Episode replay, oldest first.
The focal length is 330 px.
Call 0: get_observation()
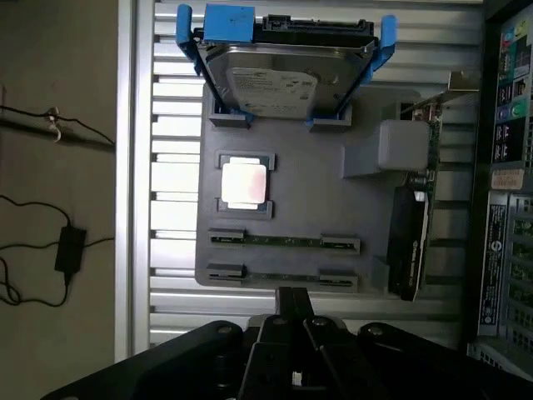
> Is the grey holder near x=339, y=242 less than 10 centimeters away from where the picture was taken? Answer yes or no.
No
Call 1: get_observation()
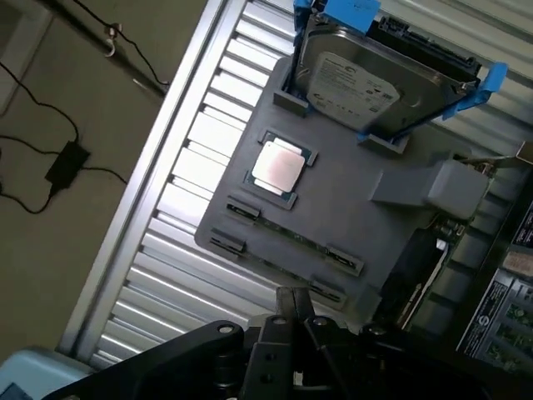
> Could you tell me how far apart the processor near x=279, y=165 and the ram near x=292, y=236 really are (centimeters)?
Approximately 7.2 centimeters
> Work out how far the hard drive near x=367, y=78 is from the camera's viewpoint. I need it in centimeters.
Approximately 21.1 centimeters
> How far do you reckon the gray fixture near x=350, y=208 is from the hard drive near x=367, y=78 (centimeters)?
Approximately 14.5 centimeters
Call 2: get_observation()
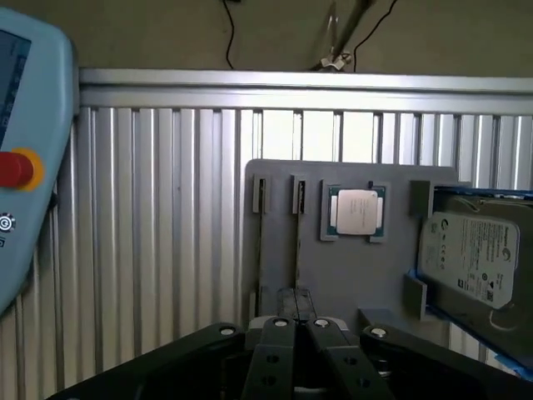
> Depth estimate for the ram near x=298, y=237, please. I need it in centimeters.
Approximately 31.7 centimeters
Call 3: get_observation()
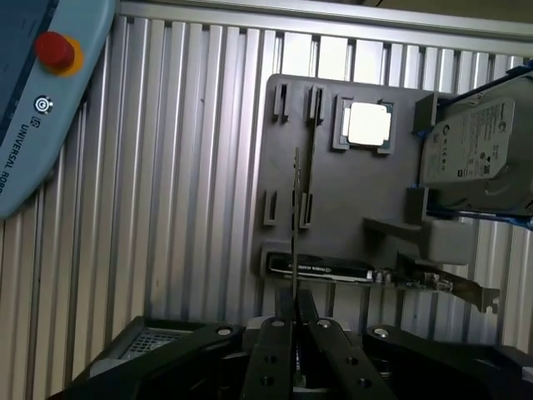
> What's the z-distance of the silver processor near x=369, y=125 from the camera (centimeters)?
Approximately 33.6 centimeters
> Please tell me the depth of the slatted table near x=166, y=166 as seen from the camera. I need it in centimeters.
Approximately 35.0 centimeters
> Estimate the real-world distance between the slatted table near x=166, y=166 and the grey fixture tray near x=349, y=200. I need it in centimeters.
Approximately 19.8 centimeters
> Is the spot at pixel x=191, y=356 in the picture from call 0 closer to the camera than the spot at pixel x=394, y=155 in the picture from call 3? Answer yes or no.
Yes
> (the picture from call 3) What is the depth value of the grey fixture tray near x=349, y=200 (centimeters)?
Approximately 35.1 centimeters
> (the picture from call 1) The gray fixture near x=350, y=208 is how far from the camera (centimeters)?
Approximately 32.6 centimeters
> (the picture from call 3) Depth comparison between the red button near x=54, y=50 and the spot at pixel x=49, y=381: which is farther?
The spot at pixel x=49, y=381
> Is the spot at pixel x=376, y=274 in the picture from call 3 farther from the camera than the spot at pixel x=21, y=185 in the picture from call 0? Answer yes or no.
No
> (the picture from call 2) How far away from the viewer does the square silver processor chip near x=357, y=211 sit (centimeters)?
Approximately 30.6 centimeters
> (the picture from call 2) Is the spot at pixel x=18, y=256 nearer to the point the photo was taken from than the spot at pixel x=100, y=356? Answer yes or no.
Yes
